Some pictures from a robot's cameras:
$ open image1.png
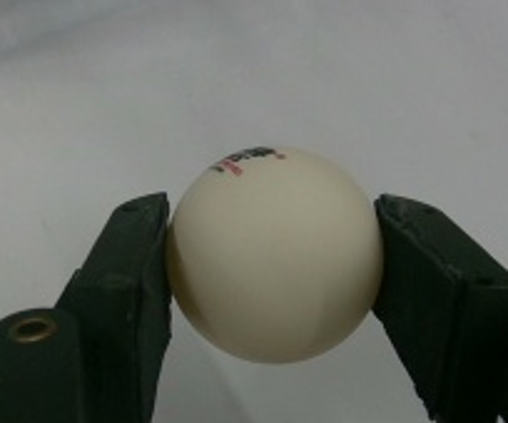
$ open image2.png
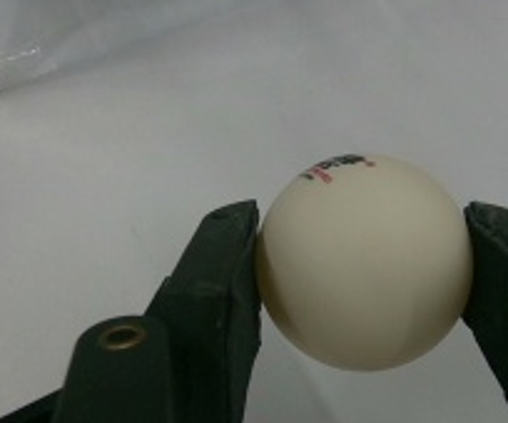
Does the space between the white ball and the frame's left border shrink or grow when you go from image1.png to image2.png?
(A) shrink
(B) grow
B
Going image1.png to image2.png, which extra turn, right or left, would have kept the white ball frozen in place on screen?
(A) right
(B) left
A
